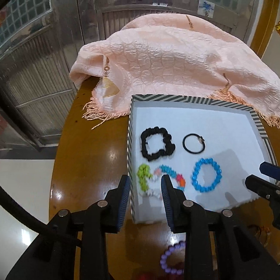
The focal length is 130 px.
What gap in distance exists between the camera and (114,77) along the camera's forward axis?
250 millimetres

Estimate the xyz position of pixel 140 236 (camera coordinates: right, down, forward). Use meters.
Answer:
(-0.001, 0.146, 0.163)

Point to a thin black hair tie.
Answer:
(184, 144)

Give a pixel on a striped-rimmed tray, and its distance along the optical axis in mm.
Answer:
(189, 100), 262 mm

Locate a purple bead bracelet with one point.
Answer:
(165, 256)

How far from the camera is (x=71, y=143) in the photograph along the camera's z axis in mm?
245

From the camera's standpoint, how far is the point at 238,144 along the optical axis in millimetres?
237

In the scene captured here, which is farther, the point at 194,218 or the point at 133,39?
the point at 133,39

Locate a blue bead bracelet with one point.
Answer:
(194, 176)

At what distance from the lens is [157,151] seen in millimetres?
230

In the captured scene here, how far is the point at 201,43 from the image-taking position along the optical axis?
0.964ft

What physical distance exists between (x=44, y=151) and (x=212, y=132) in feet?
4.76

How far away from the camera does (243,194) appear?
183 millimetres

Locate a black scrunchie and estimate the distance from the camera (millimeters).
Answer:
(155, 130), 240 millimeters

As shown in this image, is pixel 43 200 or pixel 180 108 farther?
pixel 43 200

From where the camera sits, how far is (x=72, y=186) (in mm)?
202

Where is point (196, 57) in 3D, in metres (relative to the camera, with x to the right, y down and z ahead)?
(0.133, -0.200, 0.250)

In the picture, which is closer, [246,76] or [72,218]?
[72,218]

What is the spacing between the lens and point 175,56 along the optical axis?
0.825ft

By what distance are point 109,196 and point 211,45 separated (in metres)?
0.48

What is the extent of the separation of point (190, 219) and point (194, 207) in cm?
1.0

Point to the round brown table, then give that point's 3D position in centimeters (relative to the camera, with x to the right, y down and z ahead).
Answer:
(94, 161), at (-8.2, 3.9, 22.6)

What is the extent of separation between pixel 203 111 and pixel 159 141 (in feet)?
0.46
